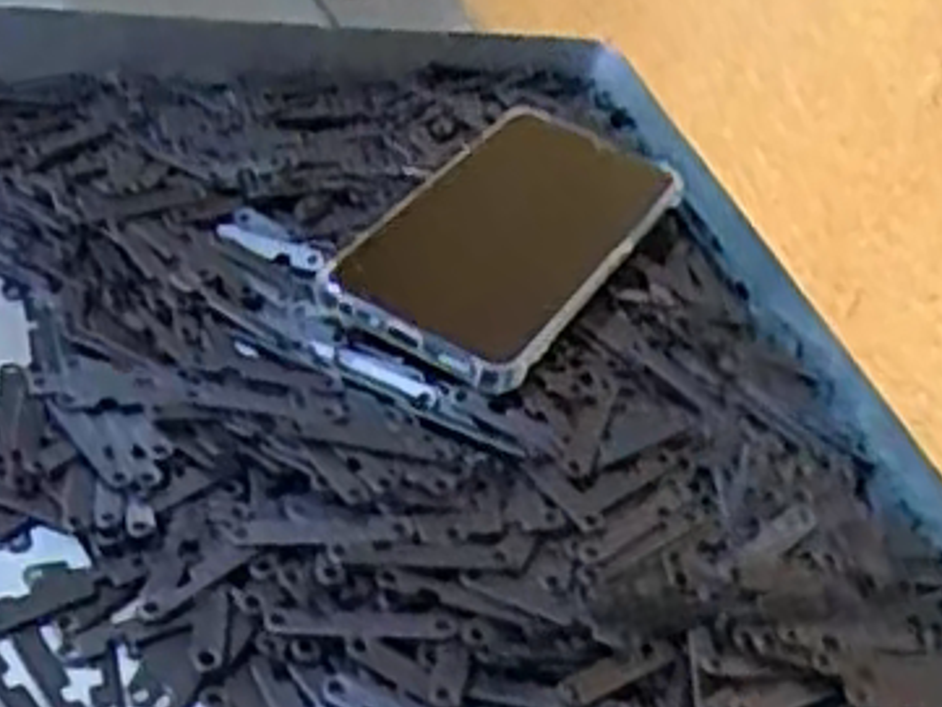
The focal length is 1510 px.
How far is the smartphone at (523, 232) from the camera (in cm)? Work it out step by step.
Opposite edges: (593, 132), (405, 352)
True size across the line of sight: about 10.5 cm
Size in the image = sqrt((593 - 405)^2 + (352 - 132)^2) = 289 px
Depth = focal length * true size / size in the image = 1510 * 10.5 / 289 = 54.9 cm
